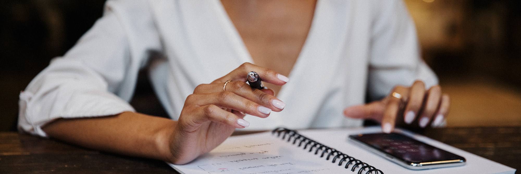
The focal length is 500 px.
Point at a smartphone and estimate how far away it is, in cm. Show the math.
Location: (407, 150)
Edge pixels: (349, 137), (464, 164)
Span in the image = sqrt((464 - 349)**2 + (164 - 137)**2) = 118 px
True span ~ 12.5 cm
Depth = focal length * true span / span in the image = 500 * 12.5 / 118 = 53.0 cm
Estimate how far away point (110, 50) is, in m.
0.745
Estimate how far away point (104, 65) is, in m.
0.736
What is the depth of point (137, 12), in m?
0.783
